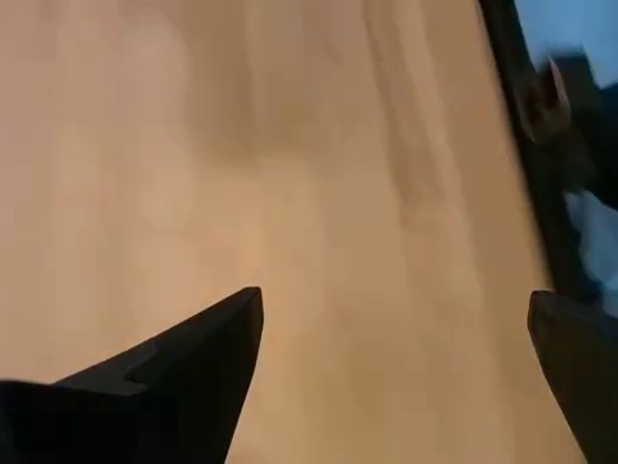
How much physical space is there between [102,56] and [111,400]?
1.146ft

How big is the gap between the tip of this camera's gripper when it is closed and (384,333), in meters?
0.17

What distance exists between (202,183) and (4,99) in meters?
0.17

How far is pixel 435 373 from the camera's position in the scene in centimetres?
26.0

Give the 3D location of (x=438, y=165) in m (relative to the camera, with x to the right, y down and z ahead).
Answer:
(0.094, -0.048, 0.294)

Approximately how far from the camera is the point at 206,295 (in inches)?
11.18

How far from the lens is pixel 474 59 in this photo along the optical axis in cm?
31.3

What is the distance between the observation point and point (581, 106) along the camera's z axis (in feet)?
0.77

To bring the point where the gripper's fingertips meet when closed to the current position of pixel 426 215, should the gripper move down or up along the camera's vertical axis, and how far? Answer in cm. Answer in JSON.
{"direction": "up", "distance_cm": 3.2}

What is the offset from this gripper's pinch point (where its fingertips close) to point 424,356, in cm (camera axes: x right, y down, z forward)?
(5.5, 6.0, 15.5)

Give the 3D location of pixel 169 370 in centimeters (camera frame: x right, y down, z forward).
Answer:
(-2.1, 2.1, 6.6)

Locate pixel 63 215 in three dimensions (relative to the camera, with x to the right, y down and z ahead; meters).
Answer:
(-0.170, -0.011, 0.306)

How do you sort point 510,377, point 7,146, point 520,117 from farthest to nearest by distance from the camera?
1. point 7,146
2. point 520,117
3. point 510,377

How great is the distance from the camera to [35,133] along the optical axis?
323mm

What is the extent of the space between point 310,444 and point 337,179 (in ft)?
0.57

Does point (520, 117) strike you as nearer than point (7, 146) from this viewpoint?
Yes

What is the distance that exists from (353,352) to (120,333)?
15.3 centimetres

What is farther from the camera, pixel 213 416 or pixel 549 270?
pixel 549 270

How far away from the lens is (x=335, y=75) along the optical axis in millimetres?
318

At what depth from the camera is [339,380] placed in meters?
0.26

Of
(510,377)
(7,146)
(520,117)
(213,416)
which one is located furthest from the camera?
(7,146)

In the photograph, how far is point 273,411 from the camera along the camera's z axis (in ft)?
0.86

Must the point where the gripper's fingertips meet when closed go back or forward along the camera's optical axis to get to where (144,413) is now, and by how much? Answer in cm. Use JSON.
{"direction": "back", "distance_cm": 4.9}

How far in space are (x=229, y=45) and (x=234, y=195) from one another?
0.12m

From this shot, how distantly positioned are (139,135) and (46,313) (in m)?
0.14

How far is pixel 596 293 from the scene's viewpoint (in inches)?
10.26

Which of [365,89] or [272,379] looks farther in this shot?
[365,89]
